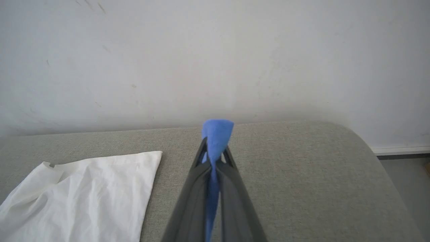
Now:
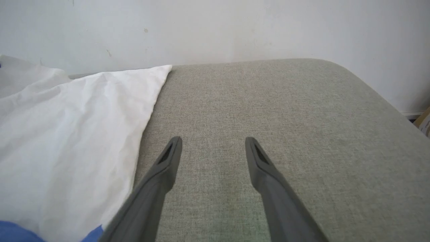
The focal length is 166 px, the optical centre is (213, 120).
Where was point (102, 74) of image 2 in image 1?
[86, 166]
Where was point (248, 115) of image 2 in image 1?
out of view
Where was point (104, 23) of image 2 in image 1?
[86, 82]
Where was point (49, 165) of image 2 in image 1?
out of view
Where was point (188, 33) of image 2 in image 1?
[181, 89]
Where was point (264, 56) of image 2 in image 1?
[270, 106]
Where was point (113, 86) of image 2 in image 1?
[97, 196]
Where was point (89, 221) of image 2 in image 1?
out of view
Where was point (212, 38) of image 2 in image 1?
[209, 92]
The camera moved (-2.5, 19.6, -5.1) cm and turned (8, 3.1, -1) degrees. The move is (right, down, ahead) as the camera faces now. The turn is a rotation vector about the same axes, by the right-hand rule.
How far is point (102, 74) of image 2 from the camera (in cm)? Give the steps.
Match in image 1: (86, 166)
Lens distortion: small
Without the rotation = (86, 166) rotated by (-8, -3.1, 1) degrees = (63, 192)
Shift in y = 192 − 74 = 118 px
Pixels from centre = 192 − 120 = 72 px
Depth = (focal length × move down − pixels from centre × move ahead) ÷ shift = (166 × 19.6 − 72 × (-5.1)) ÷ 118 = (3253.6 − (-367.2)) ÷ 118 = 3620.8 ÷ 118 = 30.7 cm
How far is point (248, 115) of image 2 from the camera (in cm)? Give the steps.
Match in image 1: out of view, so can't triangulate
Estimated depth ≈ 19.9 cm
